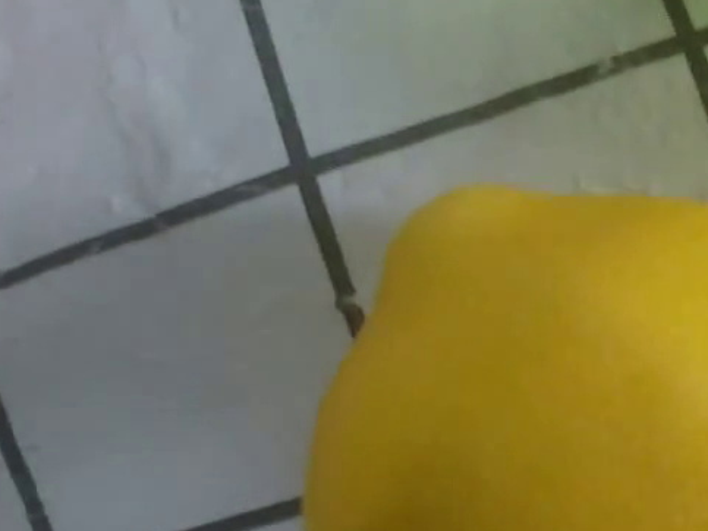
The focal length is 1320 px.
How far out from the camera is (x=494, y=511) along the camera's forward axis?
0.107m

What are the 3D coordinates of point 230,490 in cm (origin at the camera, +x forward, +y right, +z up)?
(16.9, -1.6, -2.9)

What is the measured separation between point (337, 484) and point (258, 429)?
48mm

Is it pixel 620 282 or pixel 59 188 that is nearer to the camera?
pixel 620 282

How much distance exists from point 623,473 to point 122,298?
8.4cm

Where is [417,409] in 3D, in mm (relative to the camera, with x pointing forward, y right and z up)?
(114, 5, -13)

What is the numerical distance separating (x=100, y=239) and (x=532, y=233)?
0.071m

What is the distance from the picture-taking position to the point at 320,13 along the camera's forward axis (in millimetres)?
169

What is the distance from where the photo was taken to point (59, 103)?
0.560ft

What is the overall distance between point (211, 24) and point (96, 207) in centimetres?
2.8

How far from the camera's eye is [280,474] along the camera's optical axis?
0.552 ft

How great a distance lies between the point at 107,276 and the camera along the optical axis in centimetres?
17.0

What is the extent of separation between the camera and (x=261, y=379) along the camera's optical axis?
0.169 m

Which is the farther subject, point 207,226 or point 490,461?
point 207,226

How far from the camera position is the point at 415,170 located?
0.552 feet

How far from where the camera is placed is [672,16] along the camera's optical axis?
167 millimetres

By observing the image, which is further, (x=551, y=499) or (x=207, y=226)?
(x=207, y=226)

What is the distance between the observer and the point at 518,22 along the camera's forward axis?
6.62 inches

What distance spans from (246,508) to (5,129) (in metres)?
0.058

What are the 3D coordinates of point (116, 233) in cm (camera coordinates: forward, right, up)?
(17.0, -3.1, 0.4)
